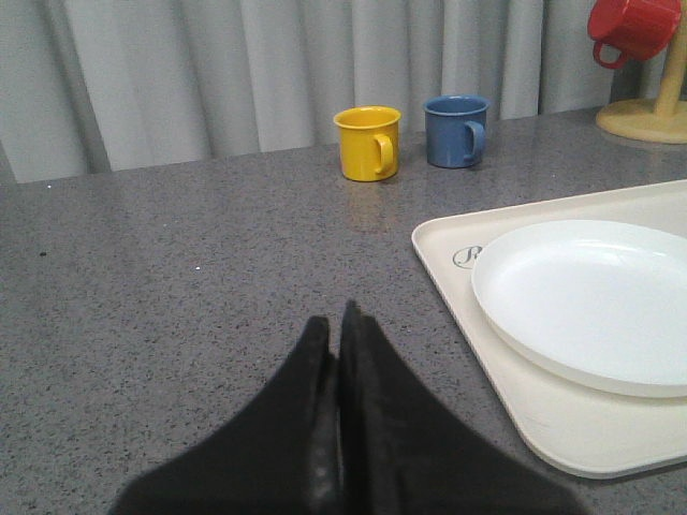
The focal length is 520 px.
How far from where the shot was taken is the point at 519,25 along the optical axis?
0.70 m

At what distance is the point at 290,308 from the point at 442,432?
336 millimetres

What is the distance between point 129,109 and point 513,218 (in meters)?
0.48

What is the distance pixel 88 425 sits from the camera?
1.046 feet

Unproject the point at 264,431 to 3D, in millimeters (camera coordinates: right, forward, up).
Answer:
(-11, 72, -27)

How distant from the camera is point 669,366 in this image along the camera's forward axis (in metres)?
0.32

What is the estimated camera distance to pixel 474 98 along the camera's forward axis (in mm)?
628

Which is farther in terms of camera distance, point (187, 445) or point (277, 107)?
point (277, 107)

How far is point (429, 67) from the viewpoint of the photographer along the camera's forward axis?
28.35 inches

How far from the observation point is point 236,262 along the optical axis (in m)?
0.47

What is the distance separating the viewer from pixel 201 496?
0.06 meters

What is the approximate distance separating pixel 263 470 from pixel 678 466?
0.927ft

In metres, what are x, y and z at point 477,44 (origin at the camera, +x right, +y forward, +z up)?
(0.176, 0.703, 0.251)

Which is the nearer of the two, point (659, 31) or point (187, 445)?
point (187, 445)

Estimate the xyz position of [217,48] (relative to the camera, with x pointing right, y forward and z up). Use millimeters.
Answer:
(-160, 667, 233)

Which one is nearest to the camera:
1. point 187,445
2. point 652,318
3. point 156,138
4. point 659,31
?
point 187,445

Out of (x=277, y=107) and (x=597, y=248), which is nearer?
(x=597, y=248)

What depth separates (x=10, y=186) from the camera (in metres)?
0.68

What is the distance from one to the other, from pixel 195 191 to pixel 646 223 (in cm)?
46.9

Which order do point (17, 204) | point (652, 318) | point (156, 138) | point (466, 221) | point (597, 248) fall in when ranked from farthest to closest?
point (156, 138)
point (17, 204)
point (466, 221)
point (597, 248)
point (652, 318)

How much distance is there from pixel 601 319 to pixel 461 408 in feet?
0.42

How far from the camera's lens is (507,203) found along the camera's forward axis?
1.739 ft

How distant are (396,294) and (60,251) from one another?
335 millimetres
